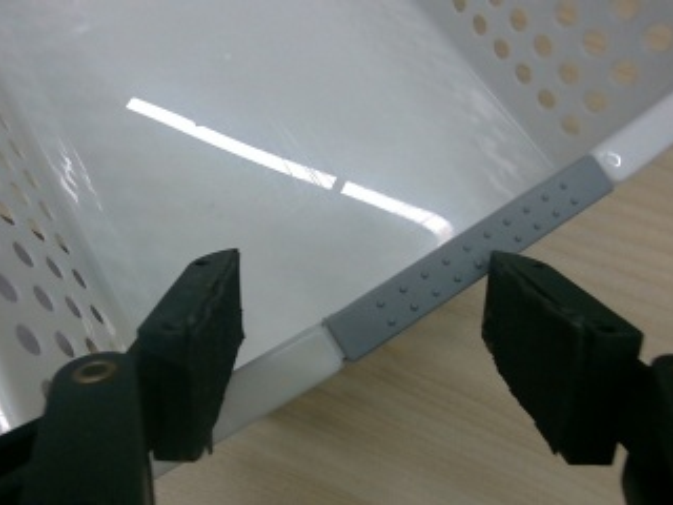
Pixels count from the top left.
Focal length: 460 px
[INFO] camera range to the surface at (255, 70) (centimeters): 21
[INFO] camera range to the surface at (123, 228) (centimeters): 19
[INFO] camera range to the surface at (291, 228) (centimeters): 19
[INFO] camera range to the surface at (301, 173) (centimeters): 20
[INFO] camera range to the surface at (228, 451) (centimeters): 16
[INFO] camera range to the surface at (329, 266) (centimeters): 19
